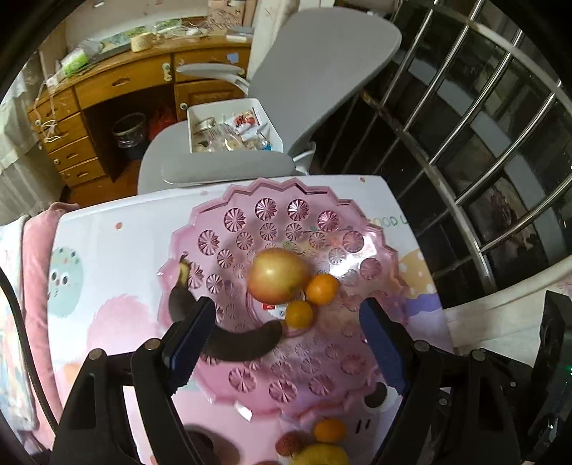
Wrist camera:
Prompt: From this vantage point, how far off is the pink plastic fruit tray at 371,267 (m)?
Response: 0.270 m

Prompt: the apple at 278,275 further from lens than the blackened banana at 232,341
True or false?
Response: true

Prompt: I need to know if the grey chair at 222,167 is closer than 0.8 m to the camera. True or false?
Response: true

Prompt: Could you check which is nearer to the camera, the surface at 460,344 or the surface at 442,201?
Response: the surface at 460,344

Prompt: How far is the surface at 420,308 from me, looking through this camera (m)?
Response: 0.307 m

